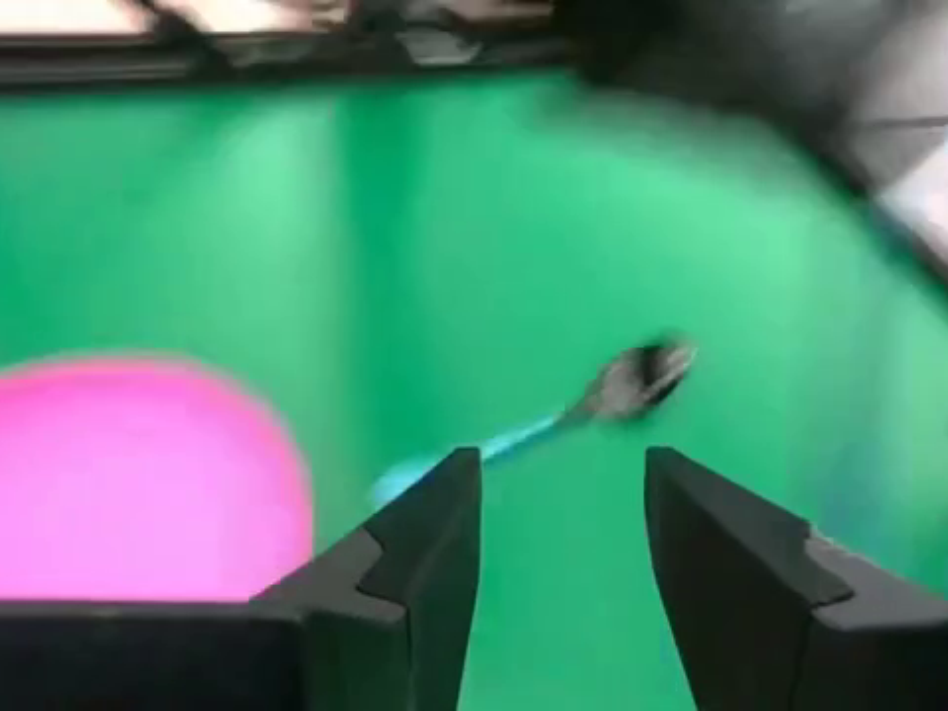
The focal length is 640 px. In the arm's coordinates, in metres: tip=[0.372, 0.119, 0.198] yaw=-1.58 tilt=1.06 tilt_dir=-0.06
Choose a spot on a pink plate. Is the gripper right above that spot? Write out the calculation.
Pink plate: at (68, 474)
Going straight down, the gripper lands: below the image
Offset right in the image ~ -0.199 m
Offset up in the image ~ 0.091 m
Image right, in the arm's axes = (cos(yaw), sin(yaw)) = (cos(-1.58), sin(-1.58)) = (-0.009, -1.000)
Image up, in the arm's axes = (-sin(yaw), cos(yaw)) = (1.000, -0.009)
Move = offset right * image right + offset up * image up = -0.199 * (-0.009, -1.000) + 0.091 * (1.000, -0.009) = (0.093, 0.198) m
Goal = tip + move = (0.372, 0.119) + (0.093, 0.198) = (0.465, 0.317) m
Length of the move = sqrt(0.093**2 + 0.198**2) = 0.219 m
Lined up (within 0.02 m)? 0.219 >= 0.02, so no
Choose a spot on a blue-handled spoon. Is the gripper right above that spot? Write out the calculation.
Blue-handled spoon: at (601, 395)
Going straight down, the gripper lands: below the image
Offset right in the image ~ 0.063 m
Offset up in the image ~ 0.171 m
Image right, in the arm's axes = (cos(yaw), sin(yaw)) = (cos(-1.58), sin(-1.58)) = (-0.009, -1.000)
Image up, in the arm's axes = (-sin(yaw), cos(yaw)) = (1.000, -0.009)
Move = offset right * image right + offset up * image up = 0.063 * (-0.009, -1.000) + 0.171 * (1.000, -0.009) = (0.170, -0.065) m
Goal = tip + move = (0.372, 0.119) + (0.170, -0.065) = (0.542, 0.054) m
Length of the move = sqrt(0.170**2 + (-0.065)**2) = 0.182 m
Lined up (within 0.02 m)? 0.182 >= 0.02, so no
